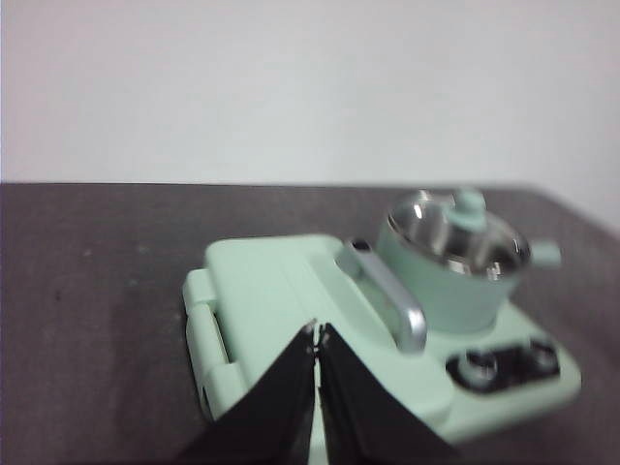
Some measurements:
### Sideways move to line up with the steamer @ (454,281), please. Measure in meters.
right by 0.132 meters

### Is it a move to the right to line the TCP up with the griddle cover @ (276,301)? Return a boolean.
false

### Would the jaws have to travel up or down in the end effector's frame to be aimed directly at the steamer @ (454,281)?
down

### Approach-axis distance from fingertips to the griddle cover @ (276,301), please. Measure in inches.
roughly 10.0 inches

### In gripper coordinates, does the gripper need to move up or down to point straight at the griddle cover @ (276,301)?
down

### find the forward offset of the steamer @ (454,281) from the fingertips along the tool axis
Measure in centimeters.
roughly 27.9 centimeters

